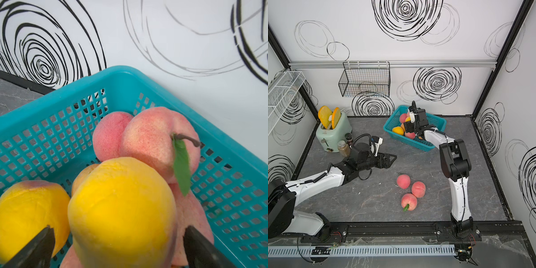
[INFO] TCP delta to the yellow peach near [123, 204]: right: 0.2 cm, up: 1.7 cm and back: 0.4 cm
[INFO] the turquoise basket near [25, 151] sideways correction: left: 10.9 cm
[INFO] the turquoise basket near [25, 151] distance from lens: 17.2 cm
